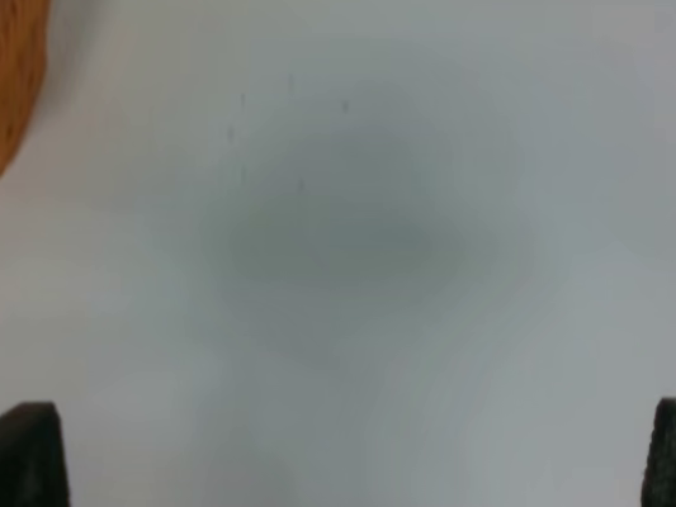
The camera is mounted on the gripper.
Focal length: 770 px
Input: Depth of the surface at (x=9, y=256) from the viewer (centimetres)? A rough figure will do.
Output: 43
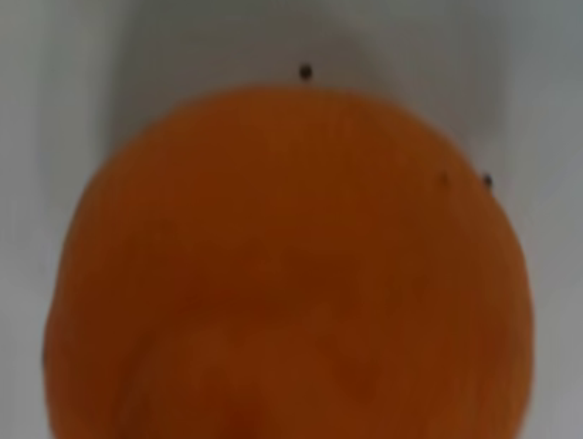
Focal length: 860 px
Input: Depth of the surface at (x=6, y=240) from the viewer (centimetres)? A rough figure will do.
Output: 18
